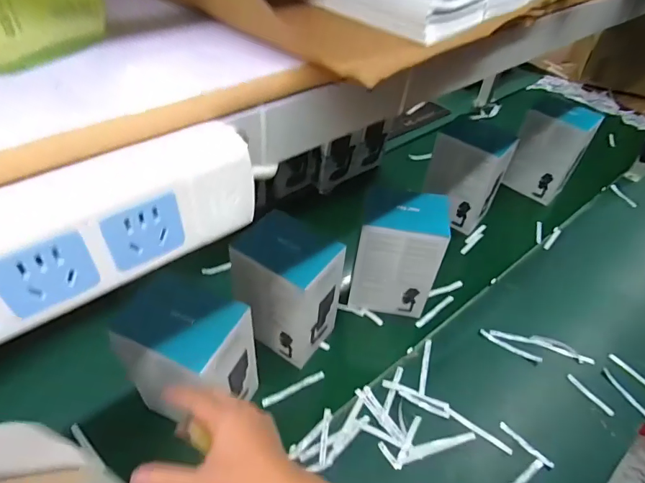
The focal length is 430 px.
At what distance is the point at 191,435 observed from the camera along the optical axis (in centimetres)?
38.2

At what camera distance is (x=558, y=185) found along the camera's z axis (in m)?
1.13

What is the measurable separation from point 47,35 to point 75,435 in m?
0.66

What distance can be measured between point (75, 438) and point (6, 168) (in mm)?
653

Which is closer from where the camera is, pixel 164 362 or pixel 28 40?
pixel 28 40

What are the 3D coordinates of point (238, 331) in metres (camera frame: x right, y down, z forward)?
(-0.113, 0.122, 0.578)

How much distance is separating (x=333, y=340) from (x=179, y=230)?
68.8 cm

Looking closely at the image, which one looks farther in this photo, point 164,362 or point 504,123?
point 504,123

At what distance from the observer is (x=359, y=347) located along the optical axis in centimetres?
84.0

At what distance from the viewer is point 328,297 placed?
0.72 m

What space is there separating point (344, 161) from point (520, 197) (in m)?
0.51

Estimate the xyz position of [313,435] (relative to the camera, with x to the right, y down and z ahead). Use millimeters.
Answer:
(-15, 313, 689)

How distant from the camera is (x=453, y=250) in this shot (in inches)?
40.09

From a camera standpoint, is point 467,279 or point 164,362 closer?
point 164,362

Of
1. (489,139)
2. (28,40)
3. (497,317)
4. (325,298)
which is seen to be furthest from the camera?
(489,139)

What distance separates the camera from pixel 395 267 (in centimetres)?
75.7

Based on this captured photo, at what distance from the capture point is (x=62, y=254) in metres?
0.17

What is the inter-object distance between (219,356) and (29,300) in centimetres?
38.9

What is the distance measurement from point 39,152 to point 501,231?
1.09 meters

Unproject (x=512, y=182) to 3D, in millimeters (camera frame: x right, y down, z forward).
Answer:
(519, -162, 1164)

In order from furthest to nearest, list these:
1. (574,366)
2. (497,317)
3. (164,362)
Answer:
(497,317)
(574,366)
(164,362)

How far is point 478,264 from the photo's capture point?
1054 mm

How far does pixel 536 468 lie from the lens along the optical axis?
0.66 meters
